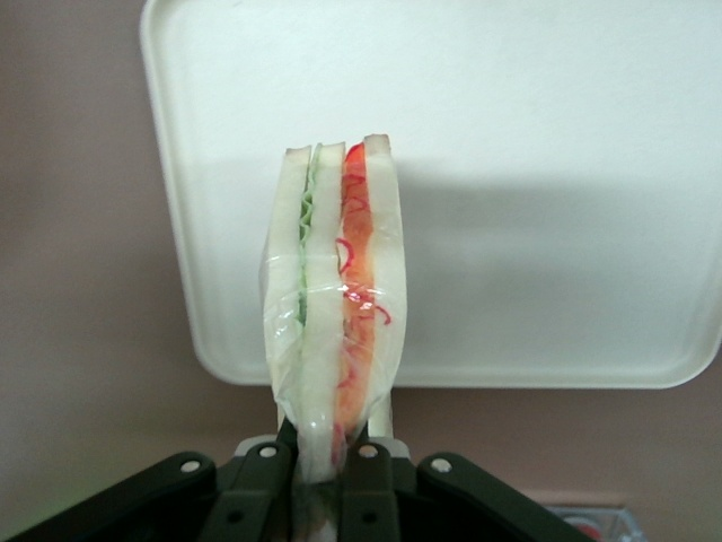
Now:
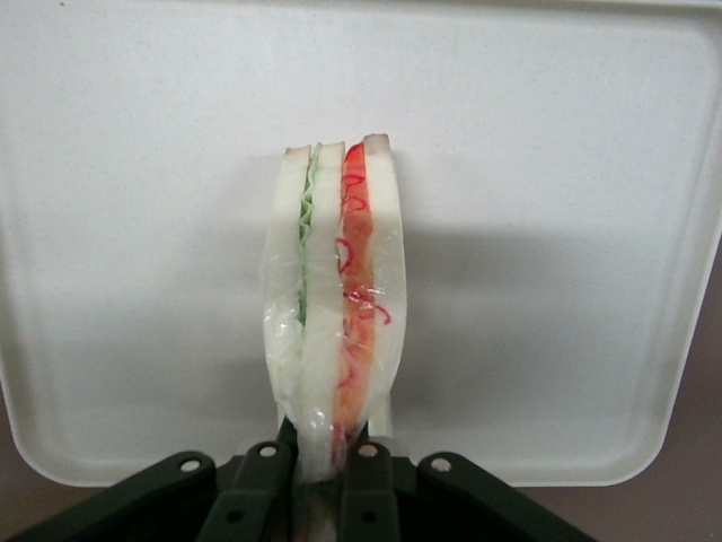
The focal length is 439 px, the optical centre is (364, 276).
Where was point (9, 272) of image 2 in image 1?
[191, 220]
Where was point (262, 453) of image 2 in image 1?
on the gripper
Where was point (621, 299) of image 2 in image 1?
[684, 232]
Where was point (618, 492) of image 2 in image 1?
[672, 396]
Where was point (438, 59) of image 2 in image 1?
[536, 31]
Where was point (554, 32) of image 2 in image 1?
out of view
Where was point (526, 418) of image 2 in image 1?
[595, 333]
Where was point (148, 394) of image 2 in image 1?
hidden
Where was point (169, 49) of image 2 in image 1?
[317, 35]
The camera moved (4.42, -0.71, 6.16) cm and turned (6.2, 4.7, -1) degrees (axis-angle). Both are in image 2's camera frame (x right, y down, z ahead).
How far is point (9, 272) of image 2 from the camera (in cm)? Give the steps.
Match in image 1: (191, 220)
Lens distortion: small
Without the rotation = (191, 220) rotated by (-6.2, -4.7, 1) degrees = (150, 263)
Disparity in x = 150 - 9 = 141 px
Pixels from centre = 150 - 364 = -214 px
Depth = (focal length × move right - pixels from centre × move ahead) / disparity = (439 × 4.42 - (-214) × 6.16) / 141 = (1940.38 - (-1318.24)) / 141 = 3258.62 / 141 = 23.1 cm
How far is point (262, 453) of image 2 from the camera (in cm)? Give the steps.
Match in image 1: it moves with the camera, so can't triangulate
Estimated depth ≈ 11.6 cm
